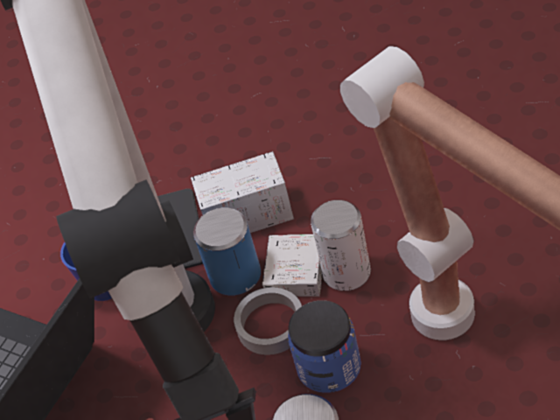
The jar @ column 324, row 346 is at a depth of 1.42 m.
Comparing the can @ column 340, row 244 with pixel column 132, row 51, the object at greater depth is pixel column 132, row 51.
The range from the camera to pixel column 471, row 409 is 1.45 m.
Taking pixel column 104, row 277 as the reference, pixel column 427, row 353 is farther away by 0.45 m.
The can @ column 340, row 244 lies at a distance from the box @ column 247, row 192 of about 0.19 m.
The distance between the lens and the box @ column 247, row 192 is 1.64 m.
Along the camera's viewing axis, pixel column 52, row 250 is 1.74 m out.
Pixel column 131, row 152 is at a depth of 1.33 m.
